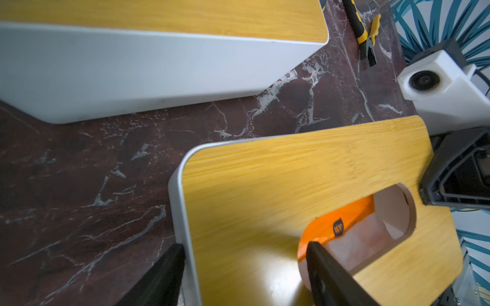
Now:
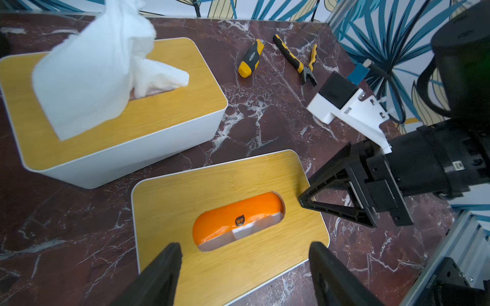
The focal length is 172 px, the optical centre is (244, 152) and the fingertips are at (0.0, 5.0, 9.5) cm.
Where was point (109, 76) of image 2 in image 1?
out of view
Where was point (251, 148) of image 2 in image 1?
[301, 123]
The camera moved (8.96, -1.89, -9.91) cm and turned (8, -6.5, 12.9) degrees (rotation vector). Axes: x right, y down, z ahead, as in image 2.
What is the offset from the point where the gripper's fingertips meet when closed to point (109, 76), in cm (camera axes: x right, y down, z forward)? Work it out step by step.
Same point in image 1: out of view, so can't triangulate
Estimated depth ≈ 13.8 cm
Right of the camera ≈ -10.8 cm
Down from the camera ≈ -5.7 cm
Offset = (right, down, depth) - fingertips = (-10.8, -5.7, 13.8) - (0.0, 5.0, 9.5) = (-10.8, -10.7, 4.3) cm
Between the fingers? no
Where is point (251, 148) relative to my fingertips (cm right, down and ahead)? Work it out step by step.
Same point in image 1: (301, 123)
Lens distortion: small
Corrected for the turn = (301, 123) rotated by (-8, 6.5, -12.9) degrees = (317, 132)
Disparity in x = 317 - 251 = 66 px
Pixels from centre = 317 - 244 = 73 px
Depth = (focal length · move right - pixels from centre · move ahead) / disparity = (172 · 8.96 - 73 · (-9.91)) / 66 = (1541.12 - (-723.43)) / 66 = 2264.55 / 66 = 34.3 cm
Right of the camera = (x - centre x) · depth / focal length = (251 - 244) · 34.3 / 172 = 1.4 cm
Down from the camera = (y - centre y) · depth / focal length = (148 - 152) · 34.3 / 172 = -0.8 cm
Offset = (right, down, depth) - fingertips = (1.4, -0.8, 34.3) - (0.0, 5.0, 9.5) = (1.4, -5.8, 24.8) cm
Between the fingers? no
